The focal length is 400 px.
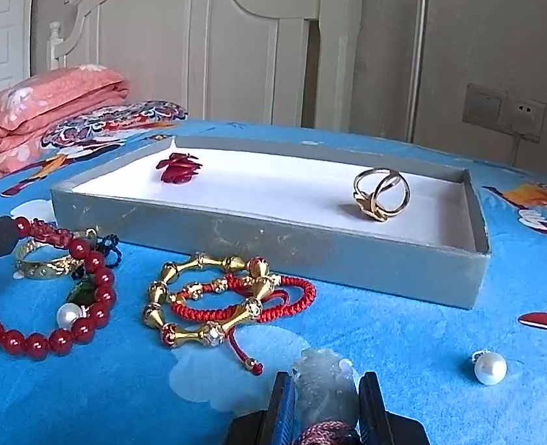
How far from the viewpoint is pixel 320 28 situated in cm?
85.6

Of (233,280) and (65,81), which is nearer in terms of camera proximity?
(233,280)

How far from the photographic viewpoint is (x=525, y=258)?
24.5 centimetres

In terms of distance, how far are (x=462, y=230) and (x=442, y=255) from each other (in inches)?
3.70

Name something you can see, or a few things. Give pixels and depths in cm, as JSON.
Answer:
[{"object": "pale jade pendant", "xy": [322, 386], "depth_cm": 11.2}, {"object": "loose pearl", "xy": [489, 366], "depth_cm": 13.7}]

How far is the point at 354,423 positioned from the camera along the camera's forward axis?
98 millimetres

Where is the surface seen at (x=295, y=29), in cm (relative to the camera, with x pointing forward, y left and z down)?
(91.6, -4.1, -48.2)

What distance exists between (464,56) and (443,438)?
849 mm

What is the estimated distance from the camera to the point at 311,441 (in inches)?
3.67

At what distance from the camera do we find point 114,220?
0.253 meters

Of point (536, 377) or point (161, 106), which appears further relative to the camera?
point (161, 106)

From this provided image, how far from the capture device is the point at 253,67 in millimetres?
1019

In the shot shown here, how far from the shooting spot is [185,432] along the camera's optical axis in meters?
0.124

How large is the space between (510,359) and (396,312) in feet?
0.202

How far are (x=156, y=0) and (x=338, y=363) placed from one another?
1.368 metres

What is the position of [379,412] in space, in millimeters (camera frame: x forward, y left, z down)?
(87, -25, 46)

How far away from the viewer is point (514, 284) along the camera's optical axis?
0.212 meters

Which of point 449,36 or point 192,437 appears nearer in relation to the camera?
point 192,437
